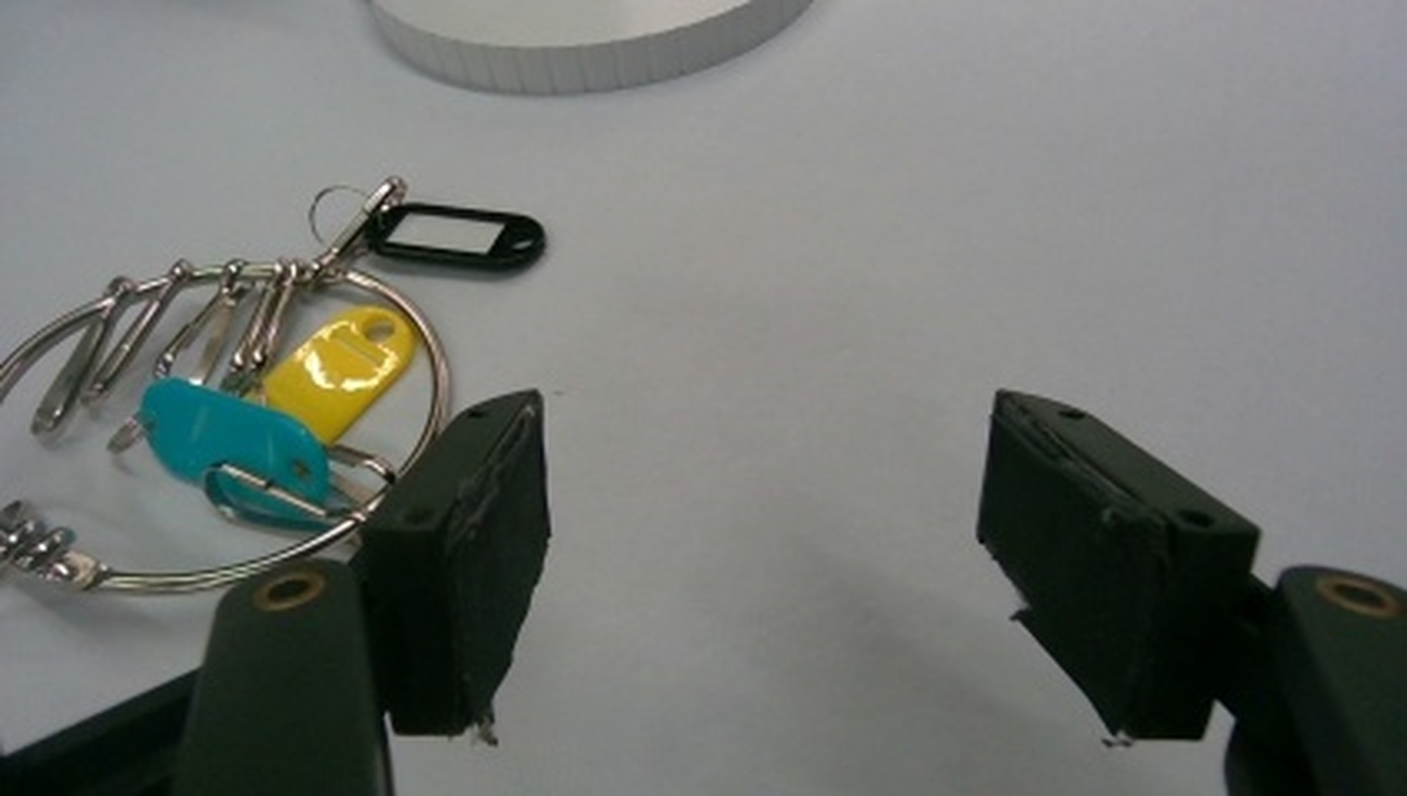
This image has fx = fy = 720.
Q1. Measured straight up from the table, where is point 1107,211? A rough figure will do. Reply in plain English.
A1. Measured up from the table, point 1107,211 is at 0 centimeters.

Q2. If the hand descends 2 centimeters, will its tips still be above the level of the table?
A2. yes

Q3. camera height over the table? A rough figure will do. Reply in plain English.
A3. The camera is 13 centimeters above the table.

